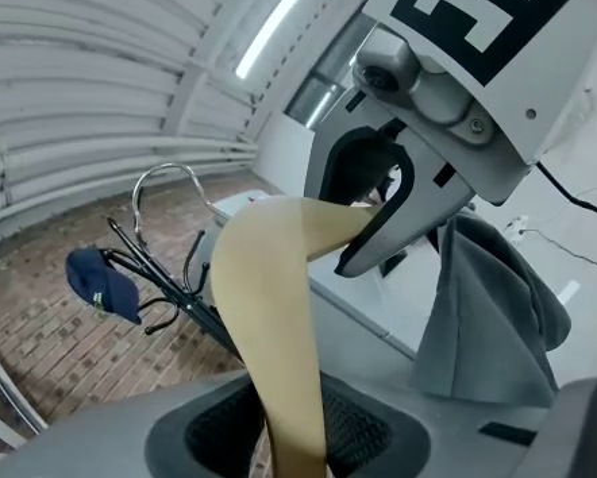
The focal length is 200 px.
How far off is the point at (393, 234) from whoever took this picture (millimetres)? Leave out the unit.
108

the depth at the point at (455, 205) (millimetres)? Leave out the unit.
85

camera to the point at (455, 147) distance pls
(in millimetres) Leave out the unit.
82

Estimate the camera's range to the point at (428, 101). (in millimetres) Leave out the unit.
84

Is the distance from the camera to the point at (215, 284) smaller than the distance from the camera to the point at (265, 91)?
Yes.

What's the depth of the point at (355, 332) in this frame (millimetres)? Leave out the unit.
759

Based on this photo, what's the distance between the point at (393, 234) and the point at (455, 205) (millimetres)? Leave out the unit.
35

